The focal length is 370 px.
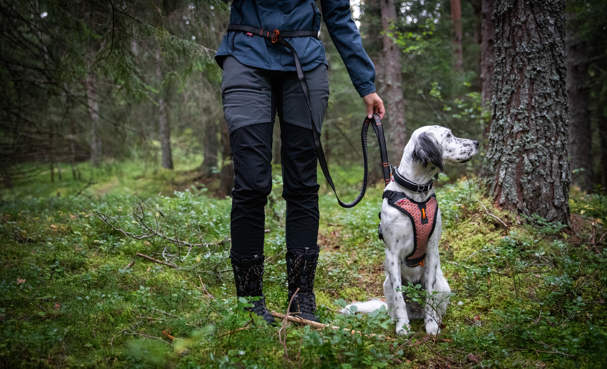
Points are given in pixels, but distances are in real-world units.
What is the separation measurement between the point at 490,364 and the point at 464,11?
14.0m

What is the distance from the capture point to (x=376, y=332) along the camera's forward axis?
6.11 ft

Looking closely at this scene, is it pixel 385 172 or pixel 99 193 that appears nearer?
pixel 385 172

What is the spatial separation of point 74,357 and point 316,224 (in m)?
1.47

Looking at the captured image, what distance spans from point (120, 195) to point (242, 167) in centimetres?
631

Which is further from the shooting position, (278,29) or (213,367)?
(278,29)

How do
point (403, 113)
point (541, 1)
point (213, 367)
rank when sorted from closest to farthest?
point (213, 367) → point (541, 1) → point (403, 113)

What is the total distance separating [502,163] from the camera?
3.91 m

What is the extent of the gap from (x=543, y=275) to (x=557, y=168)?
4.84 ft

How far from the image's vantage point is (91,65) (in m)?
4.14

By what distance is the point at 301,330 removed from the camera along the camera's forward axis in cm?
206

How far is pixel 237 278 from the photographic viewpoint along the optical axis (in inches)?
89.7

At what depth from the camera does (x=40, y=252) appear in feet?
10.00

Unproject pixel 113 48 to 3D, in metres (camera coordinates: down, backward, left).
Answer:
(-1.43, -3.83, 1.99)

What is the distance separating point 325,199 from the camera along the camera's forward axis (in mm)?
8039

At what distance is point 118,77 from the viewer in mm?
4086

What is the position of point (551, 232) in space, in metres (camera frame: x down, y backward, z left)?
(0.47, -3.58, -2.43)

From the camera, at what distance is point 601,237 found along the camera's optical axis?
139 inches

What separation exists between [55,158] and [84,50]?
210cm

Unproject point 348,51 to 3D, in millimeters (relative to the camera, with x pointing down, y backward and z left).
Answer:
(-888, -2449, -300)

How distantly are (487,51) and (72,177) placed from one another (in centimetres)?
1457

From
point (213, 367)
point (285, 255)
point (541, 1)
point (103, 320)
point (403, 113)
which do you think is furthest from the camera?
point (403, 113)
